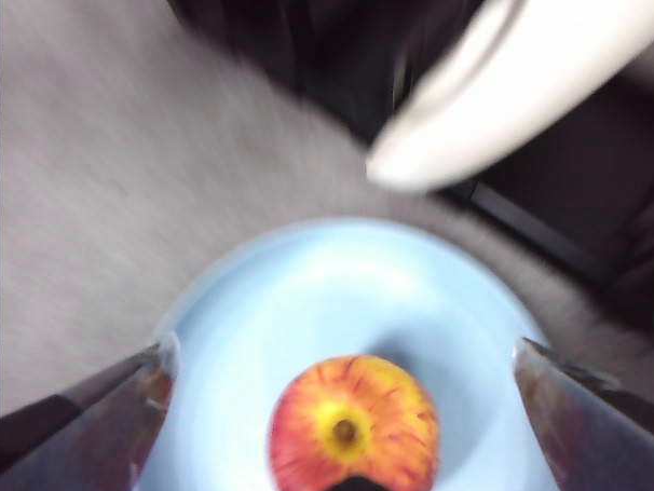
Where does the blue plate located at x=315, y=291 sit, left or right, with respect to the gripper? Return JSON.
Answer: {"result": "left"}
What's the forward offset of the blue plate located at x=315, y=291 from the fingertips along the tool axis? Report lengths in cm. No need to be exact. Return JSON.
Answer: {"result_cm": 11}
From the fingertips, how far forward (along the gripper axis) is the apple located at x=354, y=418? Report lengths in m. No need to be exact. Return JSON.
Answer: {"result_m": 0.03}
